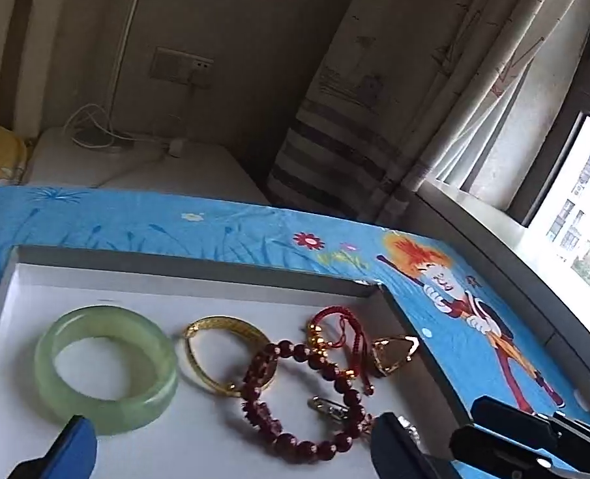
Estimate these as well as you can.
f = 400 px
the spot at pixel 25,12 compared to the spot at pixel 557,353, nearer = spot at pixel 557,353
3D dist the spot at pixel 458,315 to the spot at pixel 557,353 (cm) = 22
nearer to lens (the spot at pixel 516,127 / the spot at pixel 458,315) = spot at pixel 458,315
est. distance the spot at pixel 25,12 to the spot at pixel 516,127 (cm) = 117
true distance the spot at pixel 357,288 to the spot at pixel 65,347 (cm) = 23
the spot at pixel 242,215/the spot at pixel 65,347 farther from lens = spot at pixel 242,215
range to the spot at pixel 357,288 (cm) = 34
